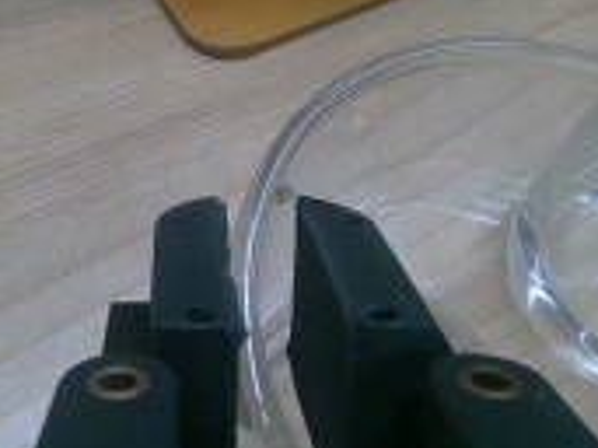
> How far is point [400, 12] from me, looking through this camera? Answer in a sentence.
It's 8.7 inches away.
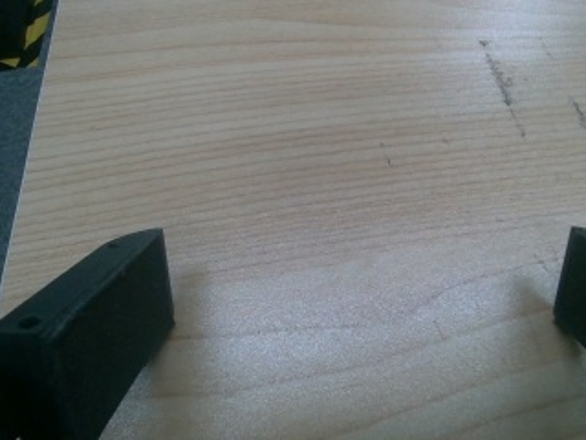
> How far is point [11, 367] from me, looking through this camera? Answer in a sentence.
It's 2.3 inches away.
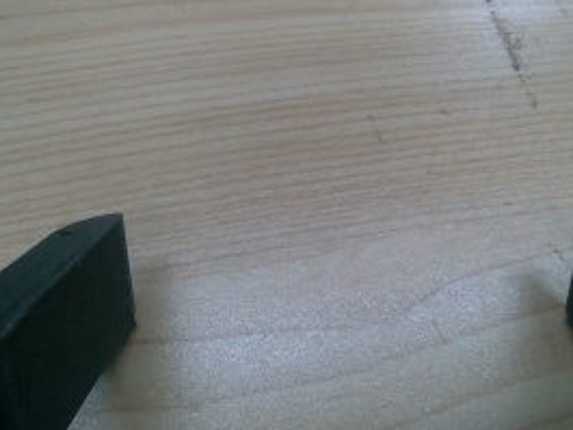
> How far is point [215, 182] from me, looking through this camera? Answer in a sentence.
It's 4.5 inches away.
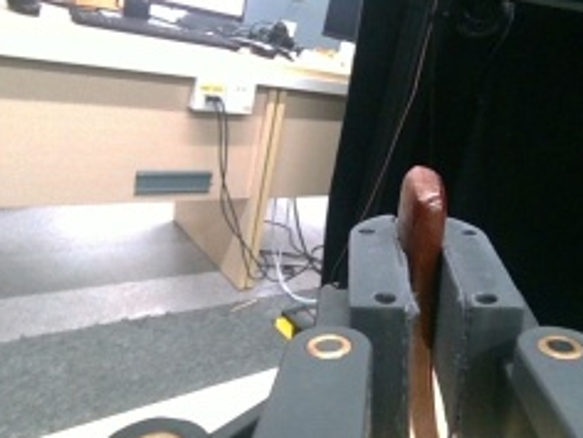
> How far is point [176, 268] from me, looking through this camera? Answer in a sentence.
It's 72.6 inches away.
